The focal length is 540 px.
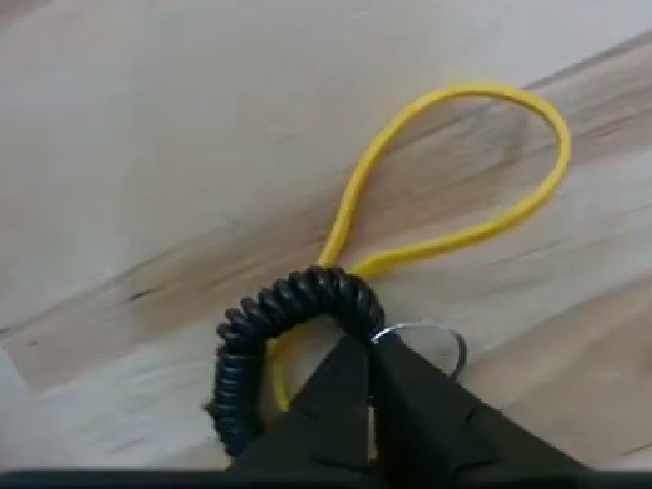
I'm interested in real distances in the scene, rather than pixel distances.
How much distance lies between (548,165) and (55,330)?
0.363ft

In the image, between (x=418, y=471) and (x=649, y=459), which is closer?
(x=418, y=471)

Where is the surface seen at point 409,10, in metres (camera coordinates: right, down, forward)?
(0.015, -0.043, 0.100)

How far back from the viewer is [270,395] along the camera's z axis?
118mm

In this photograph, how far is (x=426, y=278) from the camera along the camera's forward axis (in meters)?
0.112

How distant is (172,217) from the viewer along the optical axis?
112 mm

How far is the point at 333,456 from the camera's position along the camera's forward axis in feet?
0.195

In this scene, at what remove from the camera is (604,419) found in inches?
4.62

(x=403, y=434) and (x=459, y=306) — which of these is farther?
(x=459, y=306)

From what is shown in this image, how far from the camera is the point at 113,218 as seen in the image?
4.43 inches

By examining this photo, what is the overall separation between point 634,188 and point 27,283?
128 millimetres

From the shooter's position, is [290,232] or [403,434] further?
[290,232]

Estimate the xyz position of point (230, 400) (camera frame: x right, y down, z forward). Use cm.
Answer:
(-2.0, 3.2, 11.1)

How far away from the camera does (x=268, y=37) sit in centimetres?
10.2

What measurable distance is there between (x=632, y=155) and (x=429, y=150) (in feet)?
0.127

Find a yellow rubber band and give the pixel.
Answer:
(449,192)

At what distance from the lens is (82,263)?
0.115m

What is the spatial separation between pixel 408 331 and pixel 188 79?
68mm
